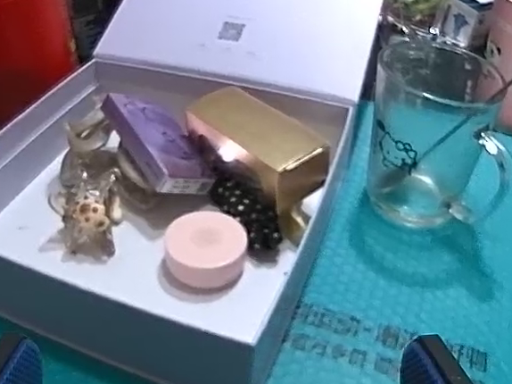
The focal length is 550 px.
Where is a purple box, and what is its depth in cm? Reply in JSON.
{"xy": [155, 135], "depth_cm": 37.1}
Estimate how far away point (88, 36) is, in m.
0.522
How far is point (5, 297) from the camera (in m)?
0.290
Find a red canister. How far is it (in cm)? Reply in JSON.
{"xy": [6, 30], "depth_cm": 39.4}
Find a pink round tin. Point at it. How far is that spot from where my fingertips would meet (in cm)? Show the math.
Where the fingertips would meet: pixel (226, 339), depth: about 12.9 cm
Pink round tin: pixel (204, 251), depth: about 31.9 cm
Forward = object depth - fingertip depth = 31.9 - 12.9 = 19.0 cm
Right of the fingertips: about -1.1 cm
Down from the fingertips: about 0.0 cm
Total distance = sqrt(forward^2 + right^2 + down^2) = sqrt(19.0^2 + (-1.1)^2 + 0.0^2) = 19.0 cm
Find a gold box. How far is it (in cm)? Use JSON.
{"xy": [260, 137], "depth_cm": 34.6}
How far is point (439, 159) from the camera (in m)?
0.327
